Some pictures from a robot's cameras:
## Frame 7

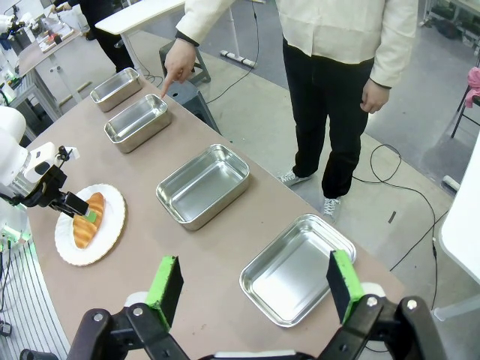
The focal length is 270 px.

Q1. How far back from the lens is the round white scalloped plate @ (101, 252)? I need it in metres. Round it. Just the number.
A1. 0.5

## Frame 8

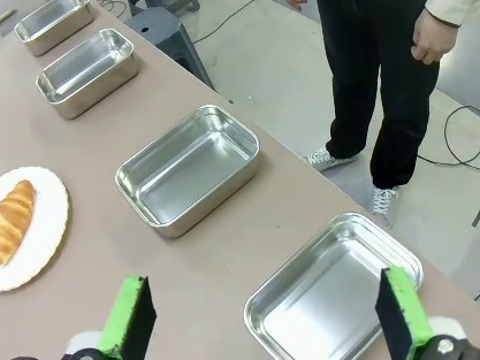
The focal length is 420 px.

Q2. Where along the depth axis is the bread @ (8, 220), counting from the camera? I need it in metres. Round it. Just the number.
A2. 0.6

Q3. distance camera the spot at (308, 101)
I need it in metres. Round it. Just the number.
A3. 1.8

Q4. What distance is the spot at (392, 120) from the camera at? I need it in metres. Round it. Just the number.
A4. 1.1

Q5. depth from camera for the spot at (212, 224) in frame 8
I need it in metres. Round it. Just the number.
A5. 0.6

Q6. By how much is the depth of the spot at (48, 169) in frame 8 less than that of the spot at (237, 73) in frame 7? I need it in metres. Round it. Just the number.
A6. 1.7

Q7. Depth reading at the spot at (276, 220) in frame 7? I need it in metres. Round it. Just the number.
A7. 0.5

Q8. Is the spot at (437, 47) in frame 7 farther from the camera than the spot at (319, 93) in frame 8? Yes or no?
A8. yes

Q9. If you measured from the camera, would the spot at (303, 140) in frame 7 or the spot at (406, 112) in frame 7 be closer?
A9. spot at (303, 140) in frame 7

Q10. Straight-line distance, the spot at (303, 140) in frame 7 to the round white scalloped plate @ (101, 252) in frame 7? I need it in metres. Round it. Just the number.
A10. 1.0

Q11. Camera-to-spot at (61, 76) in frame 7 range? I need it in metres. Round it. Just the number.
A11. 1.7

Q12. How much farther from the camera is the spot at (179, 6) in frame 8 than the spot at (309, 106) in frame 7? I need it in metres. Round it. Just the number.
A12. 1.3

